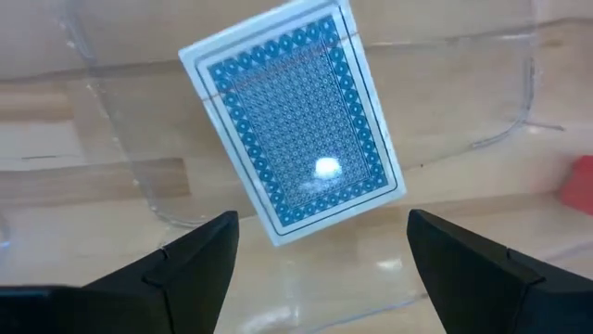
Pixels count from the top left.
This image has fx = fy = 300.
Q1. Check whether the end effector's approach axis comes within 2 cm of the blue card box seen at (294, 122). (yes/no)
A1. No.

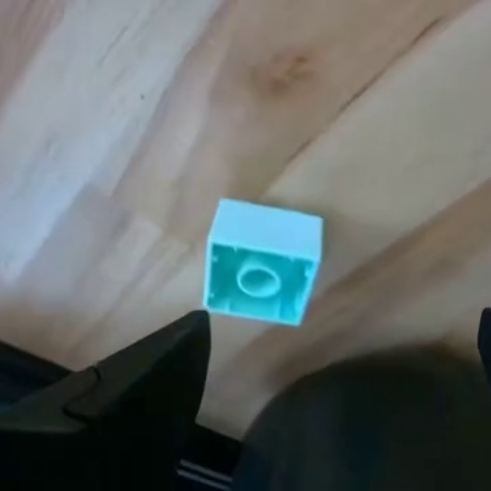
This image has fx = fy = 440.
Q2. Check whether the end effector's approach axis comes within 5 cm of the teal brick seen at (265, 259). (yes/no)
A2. Yes.

